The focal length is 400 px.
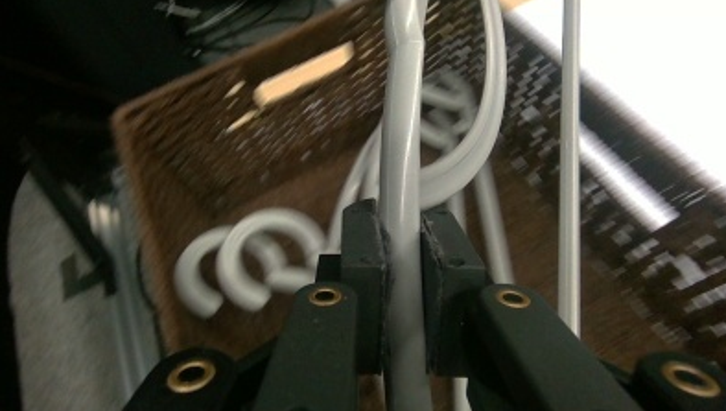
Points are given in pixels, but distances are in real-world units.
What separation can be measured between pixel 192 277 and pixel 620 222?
0.269m

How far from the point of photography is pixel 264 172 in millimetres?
371

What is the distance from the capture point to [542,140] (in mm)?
291

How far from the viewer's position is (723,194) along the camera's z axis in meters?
0.188

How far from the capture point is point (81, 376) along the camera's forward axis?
994mm

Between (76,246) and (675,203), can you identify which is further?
(76,246)

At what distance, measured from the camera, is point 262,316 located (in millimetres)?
309

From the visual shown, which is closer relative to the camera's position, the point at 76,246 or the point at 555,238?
the point at 555,238

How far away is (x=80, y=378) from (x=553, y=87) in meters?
1.228

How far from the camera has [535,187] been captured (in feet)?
1.071

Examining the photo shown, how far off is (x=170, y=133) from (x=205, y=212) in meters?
0.080

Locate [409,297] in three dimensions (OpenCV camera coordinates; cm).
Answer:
(1.1, 2.1, 9.0)

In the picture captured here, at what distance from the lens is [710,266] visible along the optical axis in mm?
212

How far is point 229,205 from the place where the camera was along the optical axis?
35.9 cm

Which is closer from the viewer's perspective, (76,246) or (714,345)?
(714,345)

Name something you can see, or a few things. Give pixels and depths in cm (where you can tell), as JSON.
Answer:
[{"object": "white hanger bar", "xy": [402, 153]}, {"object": "basket", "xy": [273, 126], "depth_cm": 33.9}]

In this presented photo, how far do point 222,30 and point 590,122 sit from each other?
1.644 m

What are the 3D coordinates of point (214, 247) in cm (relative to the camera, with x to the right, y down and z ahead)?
(-9.8, 2.8, 26.3)
